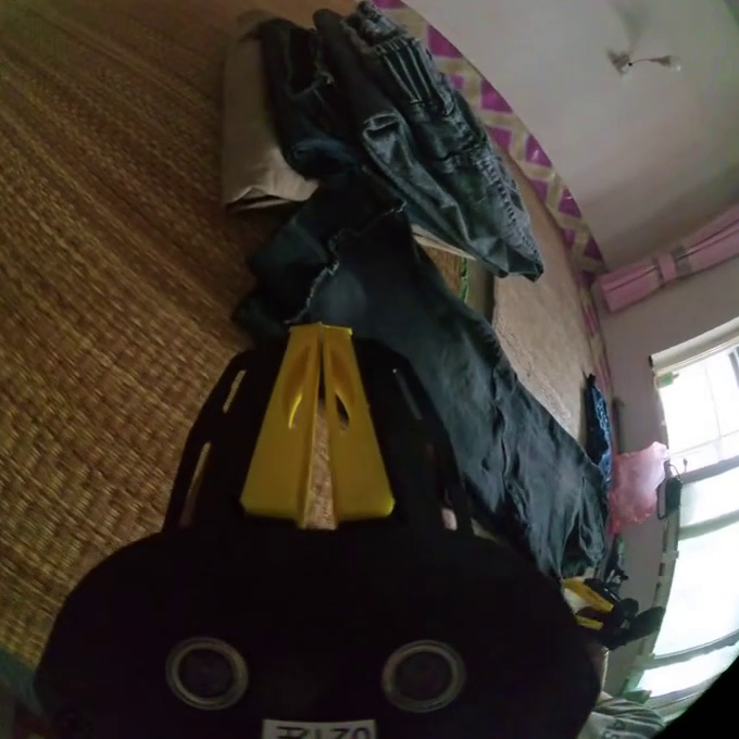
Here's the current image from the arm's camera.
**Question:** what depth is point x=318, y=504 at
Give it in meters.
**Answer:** 0.199 m

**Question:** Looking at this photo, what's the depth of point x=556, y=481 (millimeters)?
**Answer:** 531 mm

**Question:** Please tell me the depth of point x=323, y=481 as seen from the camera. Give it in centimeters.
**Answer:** 20.8 cm

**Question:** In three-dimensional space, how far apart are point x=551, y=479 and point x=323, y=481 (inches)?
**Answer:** 19.7 in

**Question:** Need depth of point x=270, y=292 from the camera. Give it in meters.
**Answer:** 0.193 m

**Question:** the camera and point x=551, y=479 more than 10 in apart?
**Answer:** yes

